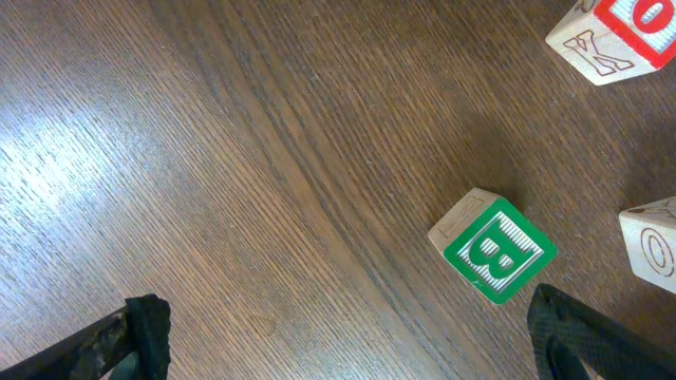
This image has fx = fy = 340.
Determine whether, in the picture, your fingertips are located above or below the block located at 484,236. Below.
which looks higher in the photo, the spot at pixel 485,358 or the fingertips The fingertips.
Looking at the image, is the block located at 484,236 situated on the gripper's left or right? Right.
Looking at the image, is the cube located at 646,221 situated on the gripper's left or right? Right.
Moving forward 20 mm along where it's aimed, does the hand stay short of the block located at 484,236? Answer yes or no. Yes.
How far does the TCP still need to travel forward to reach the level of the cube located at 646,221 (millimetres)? 46 mm.
